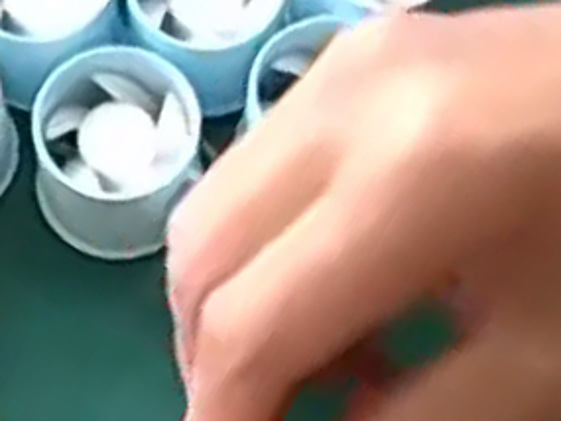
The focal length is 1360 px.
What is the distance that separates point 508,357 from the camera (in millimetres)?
244

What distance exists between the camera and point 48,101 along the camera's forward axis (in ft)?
1.398

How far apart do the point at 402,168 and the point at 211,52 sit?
0.218 metres

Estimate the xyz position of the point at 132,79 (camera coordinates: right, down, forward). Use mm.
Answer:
(-47, -42, 431)

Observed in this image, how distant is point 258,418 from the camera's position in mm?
238

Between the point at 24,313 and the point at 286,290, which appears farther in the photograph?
the point at 24,313

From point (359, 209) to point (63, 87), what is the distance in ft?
0.729

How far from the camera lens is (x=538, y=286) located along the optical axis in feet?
0.776

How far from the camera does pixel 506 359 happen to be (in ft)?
0.803

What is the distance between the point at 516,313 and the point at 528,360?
0.035 ft

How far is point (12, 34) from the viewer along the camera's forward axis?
42.9 centimetres

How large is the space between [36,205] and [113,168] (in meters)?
0.043

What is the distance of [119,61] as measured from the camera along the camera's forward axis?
0.428m

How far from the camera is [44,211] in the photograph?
0.449 meters

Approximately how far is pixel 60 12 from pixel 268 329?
0.237 metres

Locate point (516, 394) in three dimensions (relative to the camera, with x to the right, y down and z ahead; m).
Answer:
(0.041, 0.032, 0.247)

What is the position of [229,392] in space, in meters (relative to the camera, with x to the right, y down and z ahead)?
(-0.009, 0.031, 0.236)

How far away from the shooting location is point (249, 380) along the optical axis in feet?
0.765

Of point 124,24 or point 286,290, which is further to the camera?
point 124,24

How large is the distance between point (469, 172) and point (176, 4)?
242 mm
